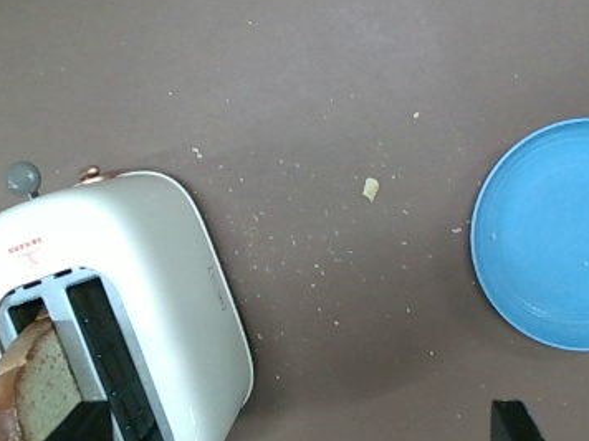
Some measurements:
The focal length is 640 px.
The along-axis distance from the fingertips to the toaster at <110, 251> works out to 24.6 centimeters.
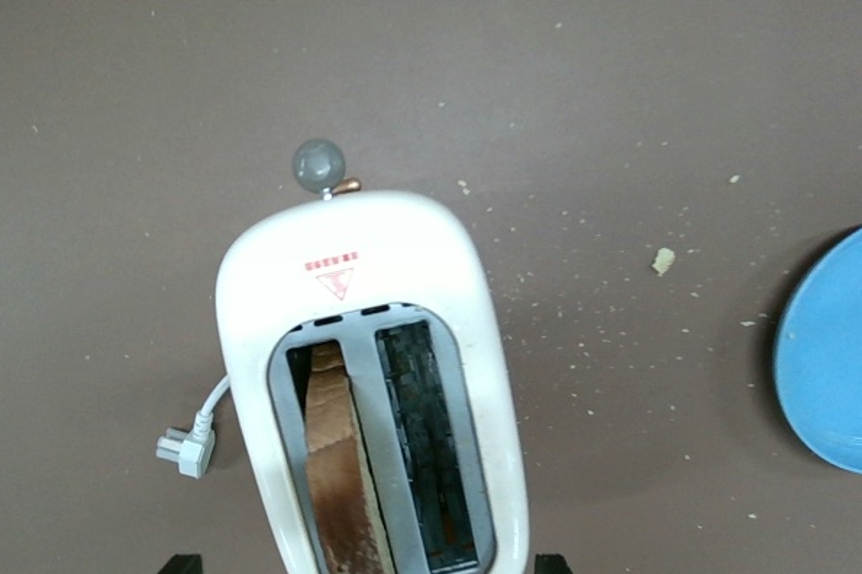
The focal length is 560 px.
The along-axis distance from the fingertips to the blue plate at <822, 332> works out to 26.1 centimeters.
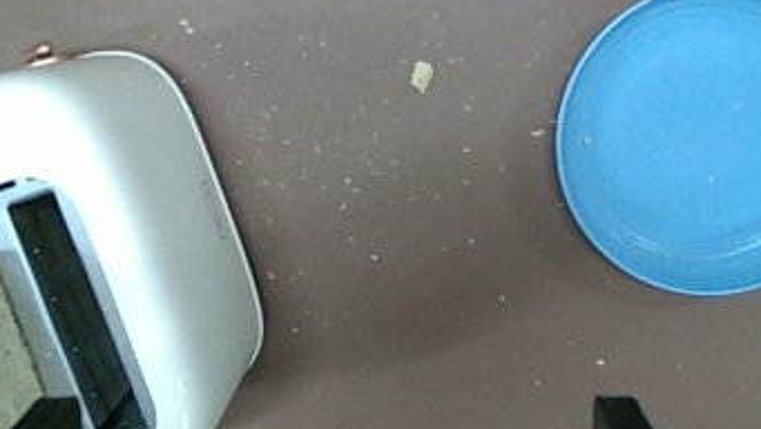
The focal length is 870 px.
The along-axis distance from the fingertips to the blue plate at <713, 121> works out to 39.3 centimeters.
